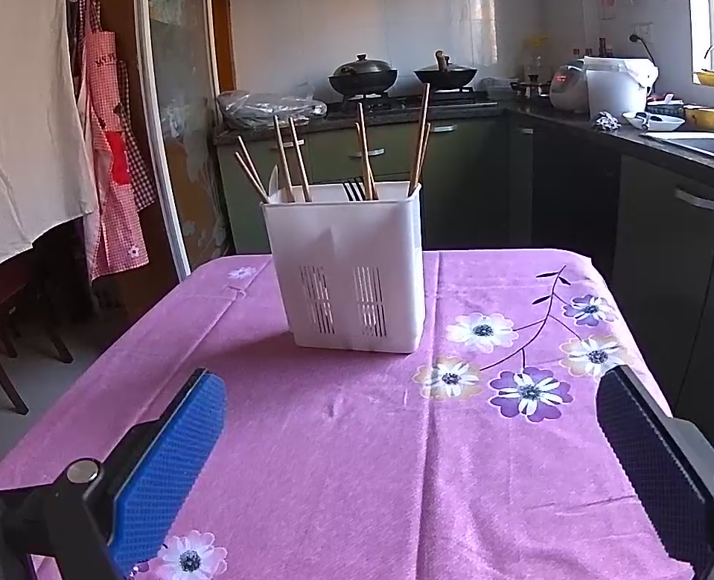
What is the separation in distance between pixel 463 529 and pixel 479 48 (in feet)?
8.119

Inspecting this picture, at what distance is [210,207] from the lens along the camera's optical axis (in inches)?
71.83

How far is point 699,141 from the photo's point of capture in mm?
950

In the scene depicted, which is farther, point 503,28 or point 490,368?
point 503,28

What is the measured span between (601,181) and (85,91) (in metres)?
1.587

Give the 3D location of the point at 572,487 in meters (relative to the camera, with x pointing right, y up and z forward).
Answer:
(0.145, -0.141, 0.273)

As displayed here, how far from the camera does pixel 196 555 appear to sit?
0.862ft

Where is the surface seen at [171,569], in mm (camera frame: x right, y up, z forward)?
(-129, -190, 250)

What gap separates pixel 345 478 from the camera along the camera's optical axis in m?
0.319

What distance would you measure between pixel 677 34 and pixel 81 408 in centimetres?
199.7

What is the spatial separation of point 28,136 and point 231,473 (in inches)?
48.86

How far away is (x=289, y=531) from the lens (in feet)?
0.915

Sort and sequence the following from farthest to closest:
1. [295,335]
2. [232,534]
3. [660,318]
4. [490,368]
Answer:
1. [660,318]
2. [295,335]
3. [490,368]
4. [232,534]

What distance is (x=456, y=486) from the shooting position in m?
0.297

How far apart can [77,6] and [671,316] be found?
6.363 feet

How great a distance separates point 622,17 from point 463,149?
97.3 centimetres

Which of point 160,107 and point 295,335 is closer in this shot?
point 295,335

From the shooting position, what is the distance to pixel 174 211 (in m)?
1.391

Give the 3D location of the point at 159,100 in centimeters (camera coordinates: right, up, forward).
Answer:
(-67.0, 60.5, 133.0)

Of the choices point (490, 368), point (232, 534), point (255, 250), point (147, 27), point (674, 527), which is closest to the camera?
point (674, 527)

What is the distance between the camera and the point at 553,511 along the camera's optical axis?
0.854 ft

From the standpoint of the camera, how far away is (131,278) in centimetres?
149.6

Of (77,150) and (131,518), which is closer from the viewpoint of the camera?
(131,518)
